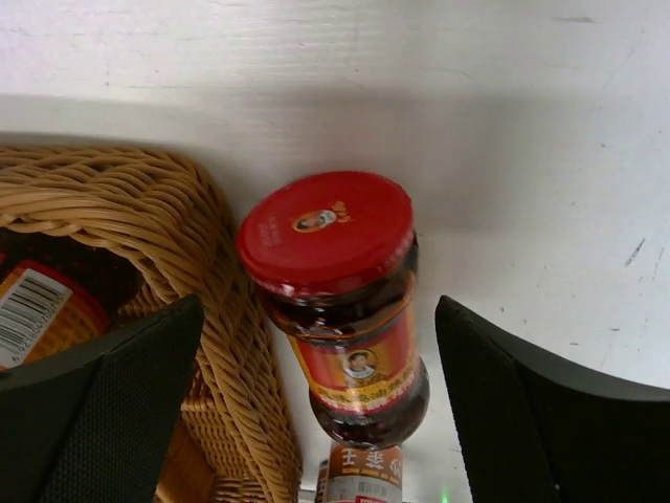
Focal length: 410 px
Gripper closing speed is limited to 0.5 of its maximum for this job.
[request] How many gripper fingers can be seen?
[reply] Two fingers
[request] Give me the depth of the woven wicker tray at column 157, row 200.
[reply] 149 mm
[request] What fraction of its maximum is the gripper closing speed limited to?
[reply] The gripper closing speed is limited to 0.5 of its maximum.
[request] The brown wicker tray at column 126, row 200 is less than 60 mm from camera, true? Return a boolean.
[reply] false
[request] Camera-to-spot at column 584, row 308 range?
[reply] 211 mm
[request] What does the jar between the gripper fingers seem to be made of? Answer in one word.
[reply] Glass
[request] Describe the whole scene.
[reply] A jar with a red lid and a red and yellow label stands on a pale surface, between two dark gripper fingers. On the left is a woven brown basket holding an item with a barcode on its label. Another labelled container is partly visible at the bottom.
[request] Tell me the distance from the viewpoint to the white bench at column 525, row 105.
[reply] 146 mm
